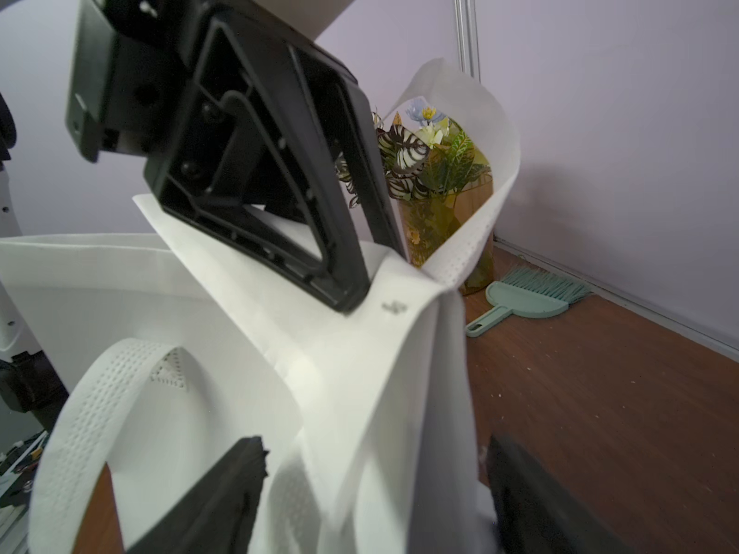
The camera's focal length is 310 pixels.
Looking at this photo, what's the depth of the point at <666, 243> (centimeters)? 38.6 centimeters.
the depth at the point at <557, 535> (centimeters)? 6.3 centimeters.
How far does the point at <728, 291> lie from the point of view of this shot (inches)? 13.5 inches.
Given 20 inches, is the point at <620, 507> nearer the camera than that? Yes.
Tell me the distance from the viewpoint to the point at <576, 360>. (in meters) 0.363 meters.
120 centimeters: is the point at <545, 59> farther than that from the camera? No.
